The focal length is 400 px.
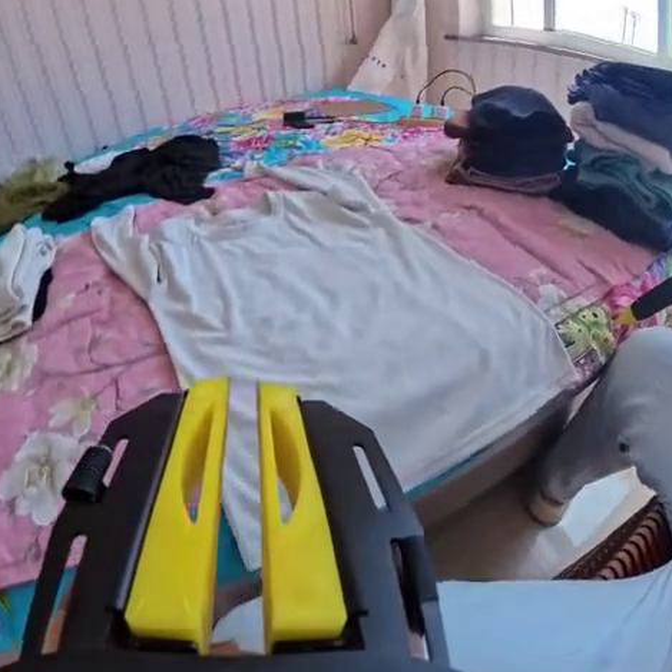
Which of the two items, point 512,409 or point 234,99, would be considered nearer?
point 512,409

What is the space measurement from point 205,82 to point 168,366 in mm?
2214

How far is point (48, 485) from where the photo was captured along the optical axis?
15.46 inches

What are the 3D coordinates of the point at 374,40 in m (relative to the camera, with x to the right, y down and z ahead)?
(0.358, -2.013, 2.408)

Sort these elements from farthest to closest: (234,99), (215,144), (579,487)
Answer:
(234,99) → (215,144) → (579,487)

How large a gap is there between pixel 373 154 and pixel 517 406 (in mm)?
1024

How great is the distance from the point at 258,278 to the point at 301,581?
69.1 centimetres

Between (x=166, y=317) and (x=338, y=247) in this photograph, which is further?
(x=338, y=247)

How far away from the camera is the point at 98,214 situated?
1.098 metres

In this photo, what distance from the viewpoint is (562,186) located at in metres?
0.986

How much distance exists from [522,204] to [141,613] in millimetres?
1159

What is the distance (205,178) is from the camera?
121.1 centimetres

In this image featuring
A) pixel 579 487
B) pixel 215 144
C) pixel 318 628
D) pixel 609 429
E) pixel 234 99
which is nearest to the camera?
pixel 318 628

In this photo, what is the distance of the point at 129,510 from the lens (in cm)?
6.8

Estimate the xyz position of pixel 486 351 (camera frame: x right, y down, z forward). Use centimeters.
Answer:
(22.7, 2.0, 59.6)

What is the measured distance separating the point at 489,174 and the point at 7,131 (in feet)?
7.569

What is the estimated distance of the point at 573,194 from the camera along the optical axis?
0.954 meters

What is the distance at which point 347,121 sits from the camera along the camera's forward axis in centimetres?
173.0

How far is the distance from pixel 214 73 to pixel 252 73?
243mm

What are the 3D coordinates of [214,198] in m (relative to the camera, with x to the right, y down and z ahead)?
(-0.317, -0.380, 1.033)

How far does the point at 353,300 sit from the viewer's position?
2.210 feet

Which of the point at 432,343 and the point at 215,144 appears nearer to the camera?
the point at 432,343

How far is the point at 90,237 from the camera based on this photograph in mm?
922
